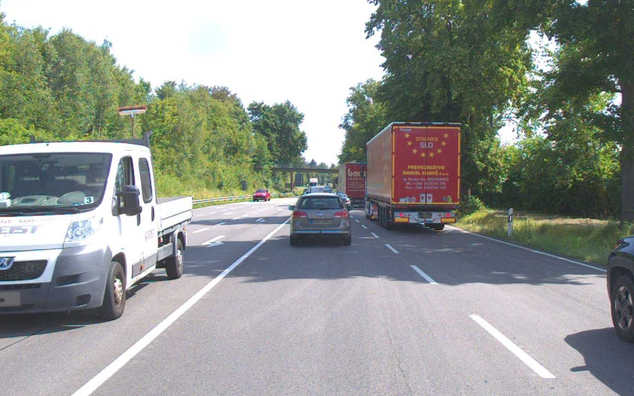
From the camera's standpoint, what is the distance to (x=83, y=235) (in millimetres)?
8302

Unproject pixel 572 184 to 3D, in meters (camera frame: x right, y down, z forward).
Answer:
(14.91, -0.73, 40.70)

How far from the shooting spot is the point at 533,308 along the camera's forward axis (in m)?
9.46

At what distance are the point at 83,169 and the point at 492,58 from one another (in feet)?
113

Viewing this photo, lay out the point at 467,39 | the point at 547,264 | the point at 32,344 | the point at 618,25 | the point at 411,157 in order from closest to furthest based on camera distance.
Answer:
1. the point at 32,344
2. the point at 547,264
3. the point at 618,25
4. the point at 411,157
5. the point at 467,39

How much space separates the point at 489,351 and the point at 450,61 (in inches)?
1375

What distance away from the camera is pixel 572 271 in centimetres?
1372

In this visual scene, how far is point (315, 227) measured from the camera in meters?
19.0

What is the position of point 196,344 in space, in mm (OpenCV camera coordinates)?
(-1202, 1395, 7110)

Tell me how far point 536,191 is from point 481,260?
91.7ft

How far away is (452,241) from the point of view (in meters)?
22.0

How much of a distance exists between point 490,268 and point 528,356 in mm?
7963

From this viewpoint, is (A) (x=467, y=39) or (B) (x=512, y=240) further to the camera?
(A) (x=467, y=39)

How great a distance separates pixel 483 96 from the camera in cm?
3984

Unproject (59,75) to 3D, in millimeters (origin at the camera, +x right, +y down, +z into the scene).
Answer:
(-23579, -10672, 65457)

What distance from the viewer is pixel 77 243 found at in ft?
26.2

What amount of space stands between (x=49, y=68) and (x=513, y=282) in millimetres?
57537

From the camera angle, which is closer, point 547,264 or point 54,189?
point 54,189

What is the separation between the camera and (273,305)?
9645 mm

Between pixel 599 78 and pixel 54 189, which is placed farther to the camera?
pixel 599 78

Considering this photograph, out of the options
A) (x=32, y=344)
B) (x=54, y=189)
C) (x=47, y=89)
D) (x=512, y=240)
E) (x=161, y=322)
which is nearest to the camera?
(x=32, y=344)

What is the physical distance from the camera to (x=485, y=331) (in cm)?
768

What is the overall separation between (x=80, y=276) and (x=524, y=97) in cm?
3467
